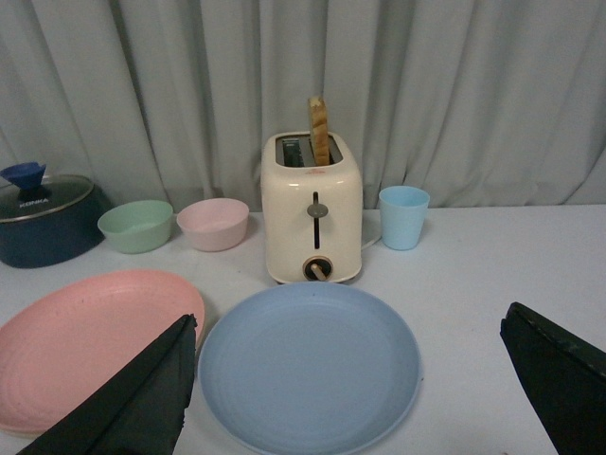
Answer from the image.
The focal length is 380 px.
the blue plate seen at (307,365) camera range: 40.2cm
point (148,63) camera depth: 56.6cm
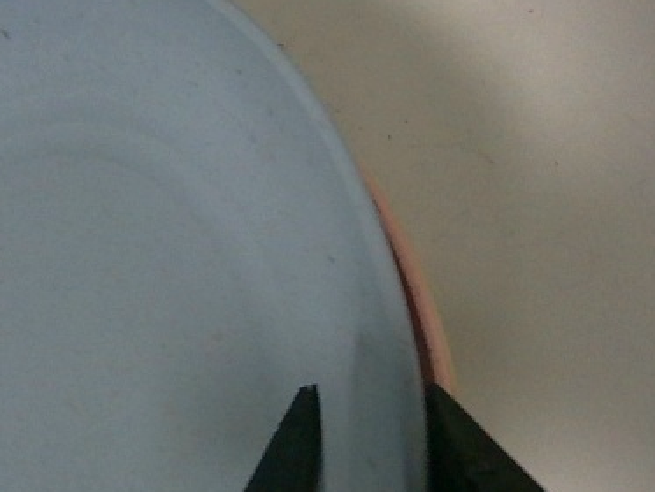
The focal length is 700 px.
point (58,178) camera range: 16.4cm
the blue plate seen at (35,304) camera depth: 15.7cm
